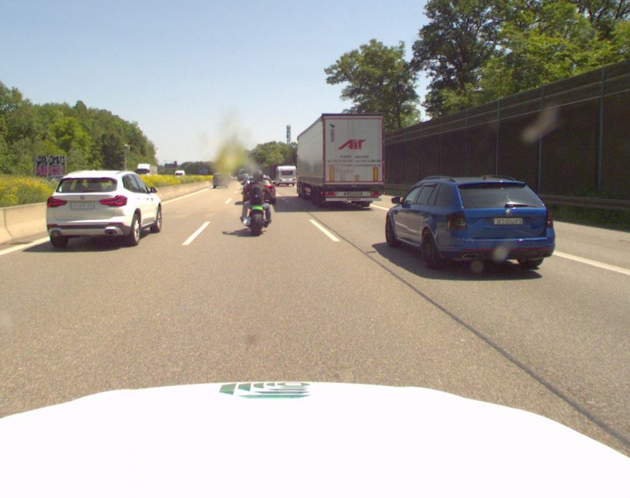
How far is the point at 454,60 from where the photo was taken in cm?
7548

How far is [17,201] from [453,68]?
220 ft

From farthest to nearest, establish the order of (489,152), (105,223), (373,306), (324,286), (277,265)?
(489,152) > (105,223) > (277,265) > (324,286) > (373,306)

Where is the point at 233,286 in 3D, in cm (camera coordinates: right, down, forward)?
(-116, 49, 766)

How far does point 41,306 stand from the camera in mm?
6396

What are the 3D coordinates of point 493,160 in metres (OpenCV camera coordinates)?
(8.54, -4.39, 27.86)

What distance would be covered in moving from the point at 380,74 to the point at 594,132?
180ft

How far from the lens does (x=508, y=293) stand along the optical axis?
24.4 ft

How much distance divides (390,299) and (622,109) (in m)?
15.2

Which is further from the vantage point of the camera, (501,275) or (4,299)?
(501,275)

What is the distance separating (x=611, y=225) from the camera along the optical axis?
53.2 feet

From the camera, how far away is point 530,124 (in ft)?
79.6

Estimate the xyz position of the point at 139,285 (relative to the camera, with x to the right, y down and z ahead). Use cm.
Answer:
(-252, 50, 773)

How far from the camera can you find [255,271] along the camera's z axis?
28.9 ft

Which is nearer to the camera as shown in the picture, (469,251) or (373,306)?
(373,306)

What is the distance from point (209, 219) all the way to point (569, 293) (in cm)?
1397

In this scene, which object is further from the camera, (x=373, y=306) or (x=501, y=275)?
(x=501, y=275)

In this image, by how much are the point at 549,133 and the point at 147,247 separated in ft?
57.6

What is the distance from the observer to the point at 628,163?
1819 cm

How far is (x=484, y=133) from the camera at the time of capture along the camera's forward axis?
28.9m

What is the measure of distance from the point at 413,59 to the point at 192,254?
227ft

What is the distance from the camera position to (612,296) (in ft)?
23.8

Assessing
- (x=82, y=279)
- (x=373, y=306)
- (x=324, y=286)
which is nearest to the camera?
(x=373, y=306)
